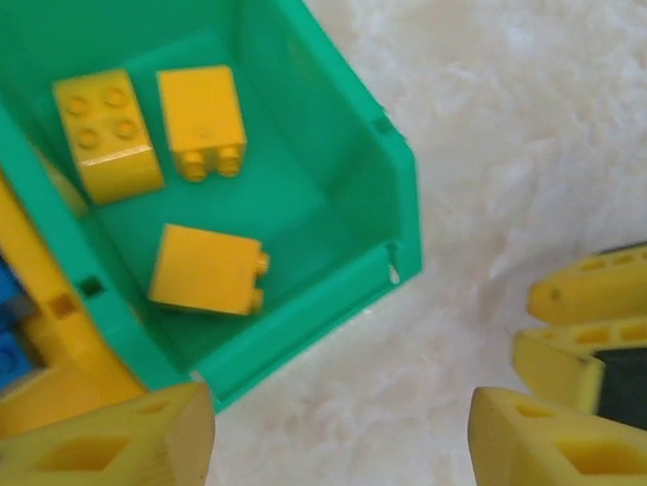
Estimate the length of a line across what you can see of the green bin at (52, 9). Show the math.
Real span ≈ 11.9 cm
Edge pixels: (33, 220), (316, 23)
Span in pixels = √((316 - 33)² + (220 - 23)²) = 345 px
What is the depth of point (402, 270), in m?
0.210
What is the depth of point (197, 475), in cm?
8.5
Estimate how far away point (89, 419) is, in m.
0.074
